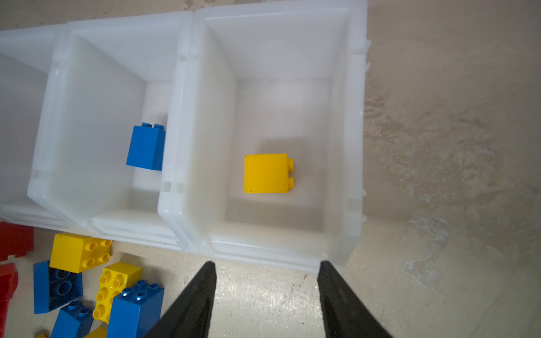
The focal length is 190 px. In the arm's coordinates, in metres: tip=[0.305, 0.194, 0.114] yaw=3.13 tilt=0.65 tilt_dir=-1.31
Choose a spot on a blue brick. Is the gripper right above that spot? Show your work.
Blue brick: at (145, 154)
Spot straight below the gripper: (279, 247)
Error right in the image ≈ -0.132 m
Error up in the image ≈ 0.075 m
Image right, in the arm's axes = (cos(yaw), sin(yaw)) = (cos(3.13), sin(3.13)) = (-1.000, 0.012)
Image up, in the arm's axes = (-sin(yaw), cos(yaw)) = (-0.012, -1.000)
Move = error right × image right + error up × image up = -0.132 × (-1.000, 0.012) + 0.075 × (-0.012, -1.000) = (0.131, -0.077) m
Target = tip + move = (0.305, 0.194) + (0.131, -0.077) = (0.436, 0.117) m
Distance to move = √(0.131² + (-0.077)²) = 0.152 m
Lined up (within 0.02 m)? 0.152 ≥ 0.02, so no
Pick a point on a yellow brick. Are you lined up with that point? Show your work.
Yellow brick: at (79, 252)
Spot straight below the gripper: (279, 247)
Error right in the image ≈ -0.210 m
Error up in the image ≈ -0.016 m
Image right, in the arm's axes = (cos(yaw), sin(yaw)) = (cos(3.13), sin(3.13)) = (-1.000, 0.012)
Image up, in the arm's axes = (-sin(yaw), cos(yaw)) = (-0.012, -1.000)
Move = error right × image right + error up × image up = -0.210 × (-1.000, 0.012) + (-0.016) × (-0.012, -1.000) = (0.210, 0.013) m
Target = tip + move = (0.305, 0.194) + (0.210, 0.013) = (0.515, 0.207) m
Distance to move = √(0.210² + 0.013²) = 0.210 m
Lined up (within 0.02 m)? 0.210 ≥ 0.02, so no
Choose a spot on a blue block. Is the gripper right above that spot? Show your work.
Blue block: at (57, 284)
Spot straight below the gripper: (279, 247)
Error right in the image ≈ -0.248 m
Error up in the image ≈ -0.052 m
Image right, in the arm's axes = (cos(yaw), sin(yaw)) = (cos(3.13), sin(3.13)) = (-1.000, 0.012)
Image up, in the arm's axes = (-sin(yaw), cos(yaw)) = (-0.012, -1.000)
Move = error right × image right + error up × image up = -0.248 × (-1.000, 0.012) + (-0.052) × (-0.012, -1.000) = (0.249, 0.049) m
Target = tip + move = (0.305, 0.194) + (0.249, 0.049) = (0.554, 0.243) m
Distance to move = √(0.249² + 0.049²) = 0.254 m
Lined up (within 0.02 m)? 0.254 ≥ 0.02, so no
